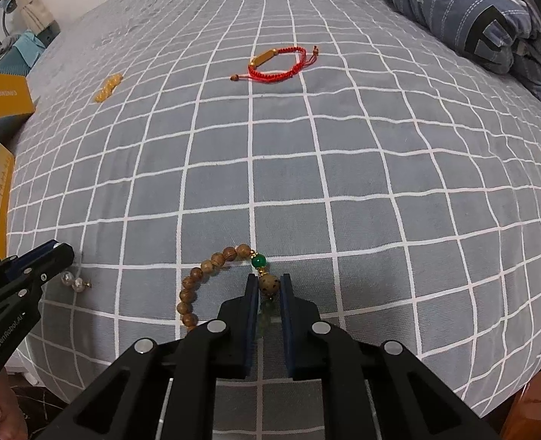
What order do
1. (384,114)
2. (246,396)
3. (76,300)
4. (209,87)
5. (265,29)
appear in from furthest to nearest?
(265,29)
(209,87)
(384,114)
(76,300)
(246,396)

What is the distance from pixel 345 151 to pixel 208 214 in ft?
0.352

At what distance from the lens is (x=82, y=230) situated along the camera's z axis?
0.155 m

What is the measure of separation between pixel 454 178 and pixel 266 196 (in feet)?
0.499

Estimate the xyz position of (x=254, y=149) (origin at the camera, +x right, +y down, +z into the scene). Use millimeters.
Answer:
(-12, -52, 168)

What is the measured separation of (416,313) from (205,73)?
0.284 m

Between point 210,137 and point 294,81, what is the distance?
0.098 metres

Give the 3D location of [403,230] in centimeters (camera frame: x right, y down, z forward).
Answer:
(8.7, 0.6, 13.6)

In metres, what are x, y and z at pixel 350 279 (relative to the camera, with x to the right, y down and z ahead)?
(0.047, 0.035, 0.129)

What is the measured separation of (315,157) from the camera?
16.2cm

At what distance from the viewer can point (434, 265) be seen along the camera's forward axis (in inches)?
4.85

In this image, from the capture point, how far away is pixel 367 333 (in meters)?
0.115

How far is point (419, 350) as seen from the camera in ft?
0.337

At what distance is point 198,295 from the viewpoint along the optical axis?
5.18 inches

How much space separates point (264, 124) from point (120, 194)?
132 millimetres

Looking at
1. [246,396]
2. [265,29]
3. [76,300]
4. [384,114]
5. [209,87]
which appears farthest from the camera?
[265,29]

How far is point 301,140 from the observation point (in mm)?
168

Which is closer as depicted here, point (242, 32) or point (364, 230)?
point (364, 230)

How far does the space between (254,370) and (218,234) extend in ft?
0.280

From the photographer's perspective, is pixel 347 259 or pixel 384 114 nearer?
pixel 347 259

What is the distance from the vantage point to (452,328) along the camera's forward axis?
103mm

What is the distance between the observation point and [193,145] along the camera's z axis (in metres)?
0.173

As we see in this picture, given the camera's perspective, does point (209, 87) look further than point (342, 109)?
Yes
